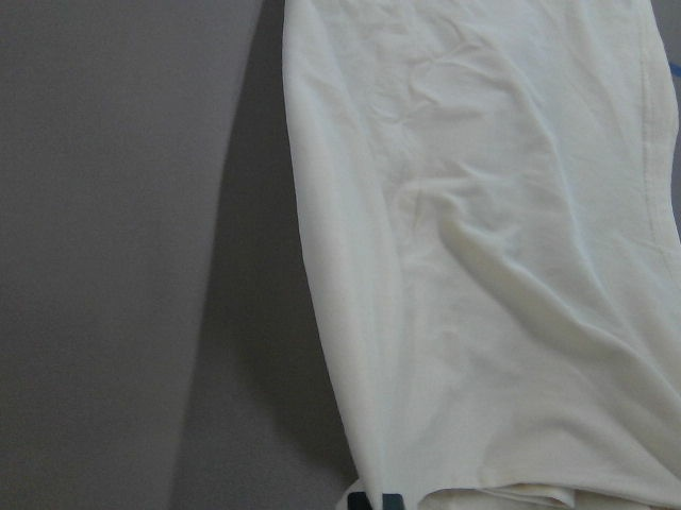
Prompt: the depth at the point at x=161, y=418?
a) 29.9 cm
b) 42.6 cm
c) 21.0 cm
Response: c

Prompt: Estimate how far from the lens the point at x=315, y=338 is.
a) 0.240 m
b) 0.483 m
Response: a

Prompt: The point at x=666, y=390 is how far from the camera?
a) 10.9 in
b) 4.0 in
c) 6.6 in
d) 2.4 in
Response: a

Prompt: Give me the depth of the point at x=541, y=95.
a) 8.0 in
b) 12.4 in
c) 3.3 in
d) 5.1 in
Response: b

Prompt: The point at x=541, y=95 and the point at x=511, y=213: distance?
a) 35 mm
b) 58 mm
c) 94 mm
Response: c

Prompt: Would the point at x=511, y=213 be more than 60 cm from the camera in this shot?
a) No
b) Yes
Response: a

